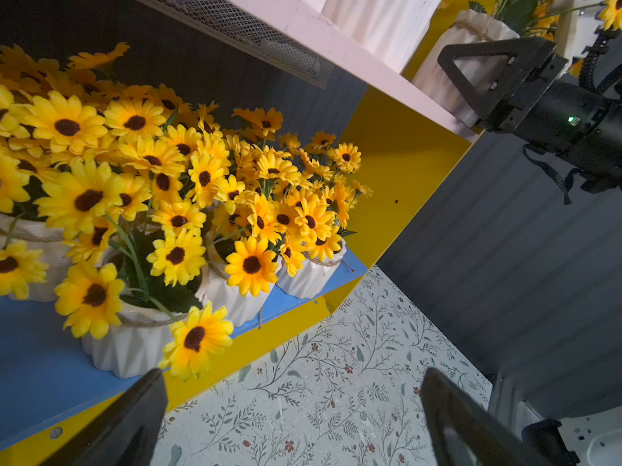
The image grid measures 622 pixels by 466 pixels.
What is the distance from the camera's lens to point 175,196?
169mm

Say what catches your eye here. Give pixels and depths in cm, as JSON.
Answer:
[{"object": "end pot", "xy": [433, 75], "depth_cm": 30.7}]

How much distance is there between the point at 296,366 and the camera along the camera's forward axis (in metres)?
0.451

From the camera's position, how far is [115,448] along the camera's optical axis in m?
0.066

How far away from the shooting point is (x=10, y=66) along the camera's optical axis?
0.530 feet

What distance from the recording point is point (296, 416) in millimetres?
393

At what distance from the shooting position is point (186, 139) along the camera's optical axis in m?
0.210

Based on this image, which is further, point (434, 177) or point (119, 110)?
point (434, 177)

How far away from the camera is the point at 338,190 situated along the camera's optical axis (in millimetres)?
224

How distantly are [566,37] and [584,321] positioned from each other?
623 mm

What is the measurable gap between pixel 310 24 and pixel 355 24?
0.306ft

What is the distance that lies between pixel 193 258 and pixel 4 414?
0.151m

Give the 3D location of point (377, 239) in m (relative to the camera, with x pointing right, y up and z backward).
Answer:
(0.122, -0.012, -0.500)

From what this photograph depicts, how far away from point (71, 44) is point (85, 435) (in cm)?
47.2

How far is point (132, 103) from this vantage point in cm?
17.5

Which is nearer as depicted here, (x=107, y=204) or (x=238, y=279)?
(x=107, y=204)

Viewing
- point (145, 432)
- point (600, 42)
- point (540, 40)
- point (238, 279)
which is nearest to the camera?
point (145, 432)

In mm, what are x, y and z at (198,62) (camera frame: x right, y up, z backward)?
(-200, 281, -447)
